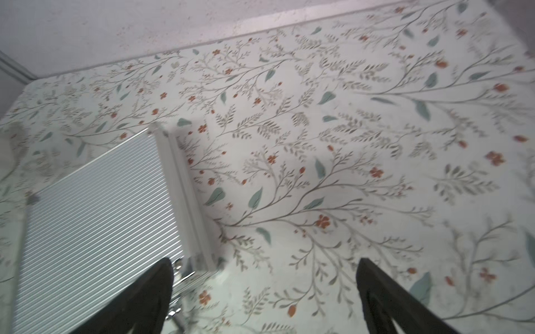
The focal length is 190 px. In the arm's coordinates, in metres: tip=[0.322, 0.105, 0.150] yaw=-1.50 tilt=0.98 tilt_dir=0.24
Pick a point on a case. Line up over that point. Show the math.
Case: at (98, 220)
Spot straight below the gripper: (294, 272)
Error right in the image ≈ -0.232 m
Error up in the image ≈ 0.050 m
Image right, in the arm's axes = (cos(yaw), sin(yaw)) = (cos(-1.50), sin(-1.50)) = (0.071, -0.997)
Image up, in the arm's axes = (-sin(yaw), cos(yaw)) = (0.997, 0.071)
Move = error right * image right + error up * image up = -0.232 * (0.071, -0.997) + 0.050 * (0.997, 0.071) = (0.033, 0.235) m
Target = tip + move = (0.322, 0.105) + (0.033, 0.235) = (0.355, 0.340) m
Length of the move = sqrt(0.033^2 + 0.235^2) = 0.237 m
Already lined up (within 0.02 m)? 0.237 >= 0.02, so no
